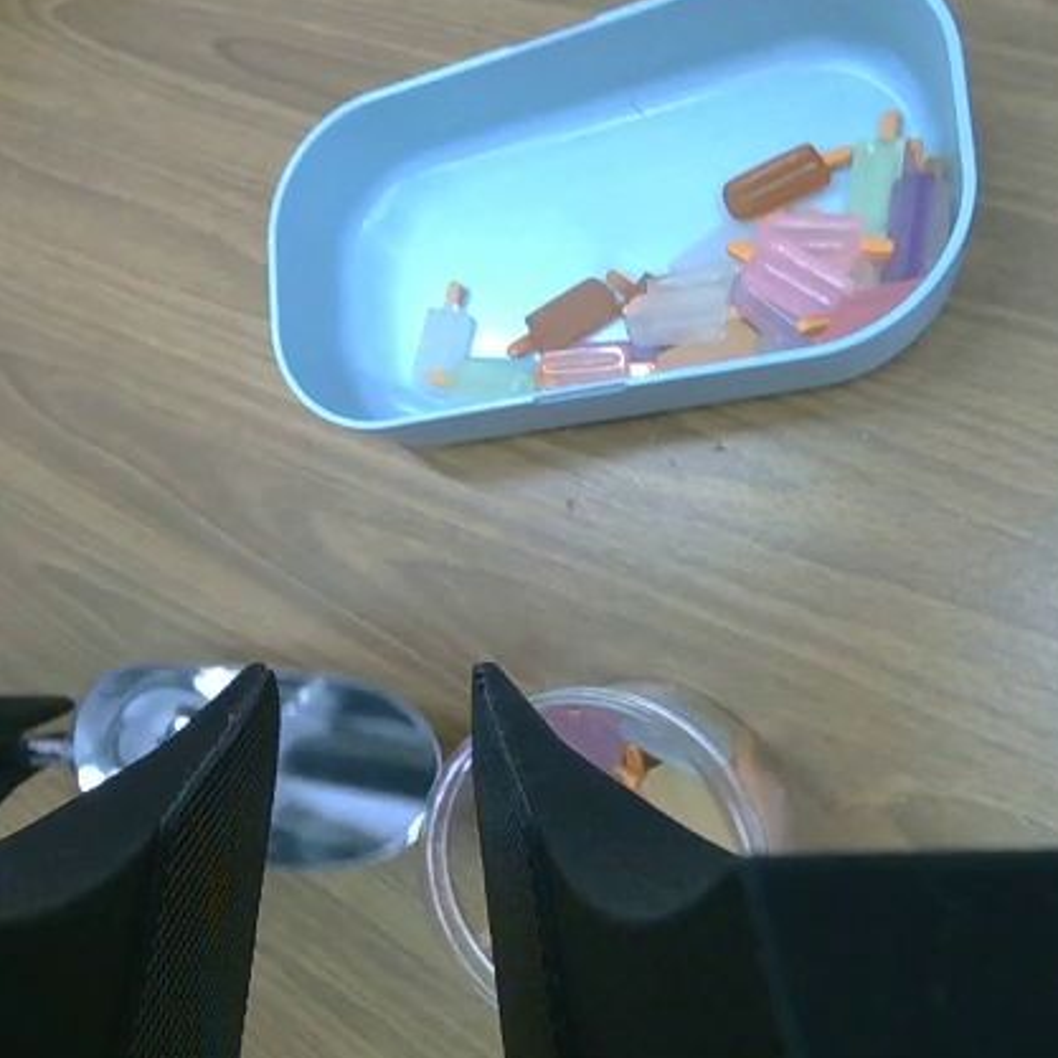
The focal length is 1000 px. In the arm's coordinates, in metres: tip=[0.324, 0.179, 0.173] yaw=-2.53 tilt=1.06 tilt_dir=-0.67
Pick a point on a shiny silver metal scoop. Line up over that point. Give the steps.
Shiny silver metal scoop: at (361, 757)
Where the gripper would land: (641, 677)
Offset right in the picture ≈ -0.056 m
Offset up in the picture ≈ -0.019 m
Picture right, in the arm's axes = (cos(yaw), sin(yaw)) = (cos(-2.53), sin(-2.53)) = (-0.819, -0.574)
Picture up, in the arm's axes = (-sin(yaw), cos(yaw)) = (0.574, -0.819)
Move = offset right × picture right + offset up × picture up = -0.056 × (-0.819, -0.574) + (-0.019) × (0.574, -0.819) = (0.035, 0.048) m
New position = tip + move = (0.324, 0.179) + (0.035, 0.048) = (0.359, 0.227) m
Distance to move = √(0.035² + 0.048²) = 0.059 m
Lined up to begin with (within 0.02 m)? 0.059 ≥ 0.02, so no
